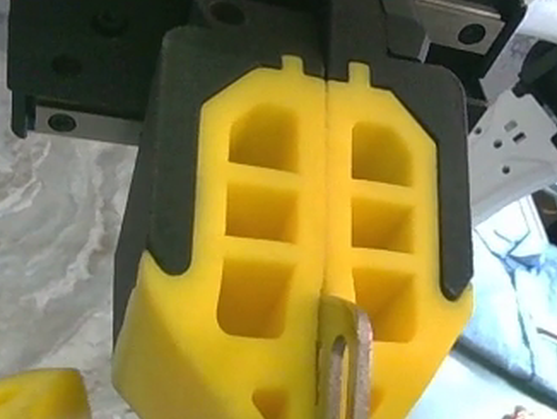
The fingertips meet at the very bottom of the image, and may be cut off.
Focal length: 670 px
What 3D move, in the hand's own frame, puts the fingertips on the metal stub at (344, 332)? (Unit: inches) right: 0.1 inches, up: 0.6 inches, back: 0.1 inches
